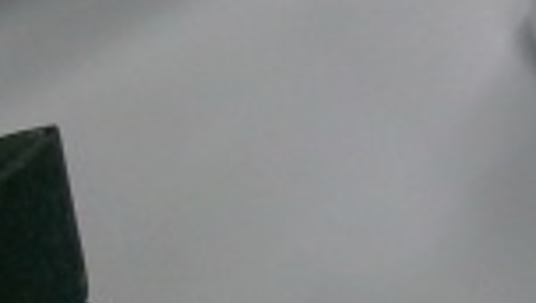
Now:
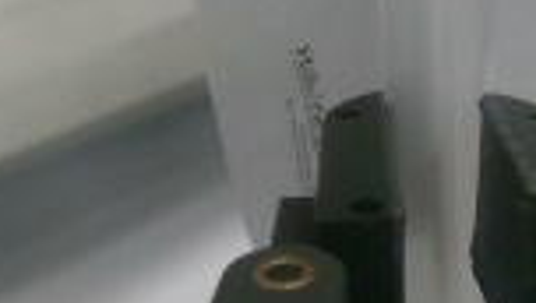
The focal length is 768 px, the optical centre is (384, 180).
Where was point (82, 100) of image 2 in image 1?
out of view
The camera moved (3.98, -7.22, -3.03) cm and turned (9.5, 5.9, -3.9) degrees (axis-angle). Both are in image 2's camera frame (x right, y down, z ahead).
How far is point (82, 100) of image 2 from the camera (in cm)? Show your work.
Match in image 1: out of view, so can't triangulate
Estimated depth ≈ 26.8 cm
